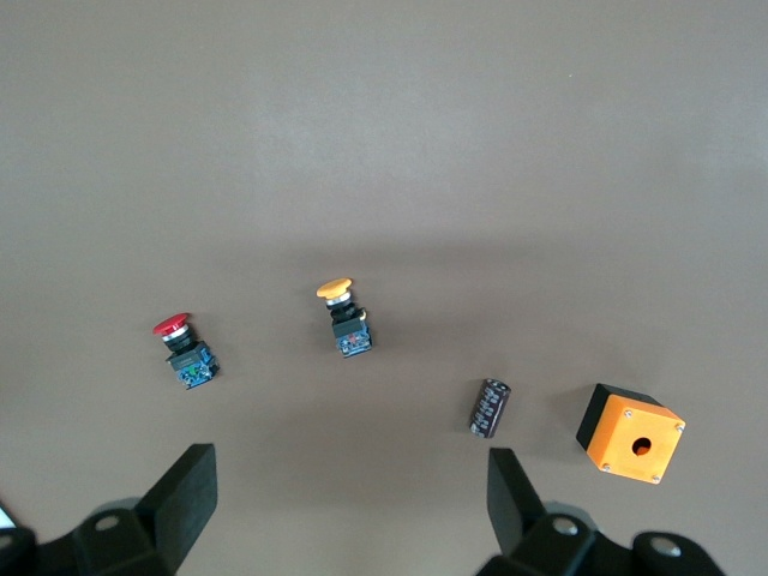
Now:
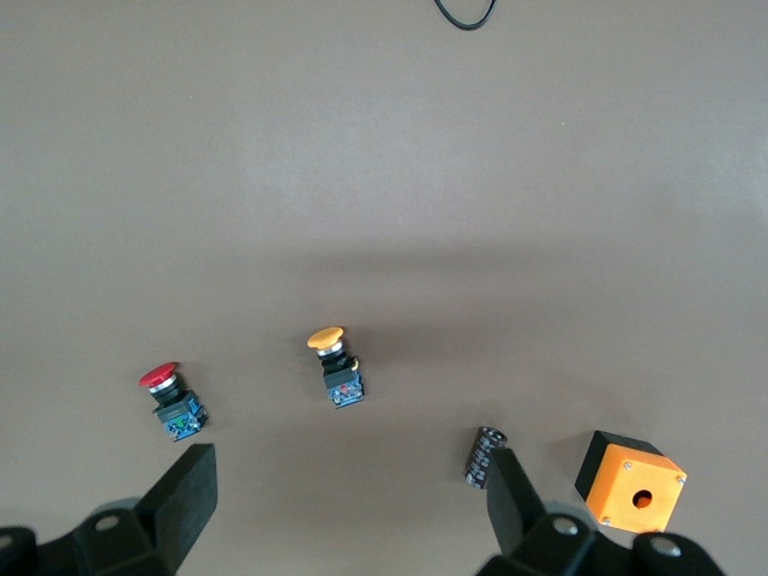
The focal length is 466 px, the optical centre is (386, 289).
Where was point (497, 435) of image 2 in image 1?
[501, 386]
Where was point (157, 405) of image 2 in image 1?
[170, 353]
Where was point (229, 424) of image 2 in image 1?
[240, 374]
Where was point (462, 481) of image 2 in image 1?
[466, 432]
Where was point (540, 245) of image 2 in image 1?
[546, 198]
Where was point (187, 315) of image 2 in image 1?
[198, 265]
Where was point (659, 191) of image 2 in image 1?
[665, 144]
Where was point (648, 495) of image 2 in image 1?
[648, 442]
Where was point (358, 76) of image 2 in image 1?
[367, 26]
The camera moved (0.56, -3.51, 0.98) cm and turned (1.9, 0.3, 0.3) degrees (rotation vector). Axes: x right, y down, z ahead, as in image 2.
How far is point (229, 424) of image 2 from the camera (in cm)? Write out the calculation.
In image 1: (240, 374)
Lens distortion: small
Without the rotation = (240, 374) rotated by (-1.9, -0.3, -0.3) degrees = (237, 391)
Parallax in y = 391 − 424 = -33 px
Pixels from centre = 391 − 289 = 102 px
Depth = (focal length × move down − pixels from centre × move ahead) / parallax = (466 × (-3.51) − 102 × 0.98) / (-33) = (-1635.66 − 99.96) / (-33) = -1735.62 / (-33) = 52.6 cm
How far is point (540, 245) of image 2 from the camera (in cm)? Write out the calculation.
In image 1: (546, 198)
Lens distortion: small
Without the rotation = (546, 198) rotated by (-1.9, -0.3, -0.3) degrees = (542, 213)
Parallax in y = 213 − 245 = -32 px
Pixels from centre = 213 − 289 = -76 px
Depth = (focal length × move down − pixels from centre × move ahead) / parallax = (466 × (-3.51) − (-76) × 0.98) / (-32) = (-1635.66 − (-74.48)) / (-32) = -1561.18 / (-32) = 48.8 cm
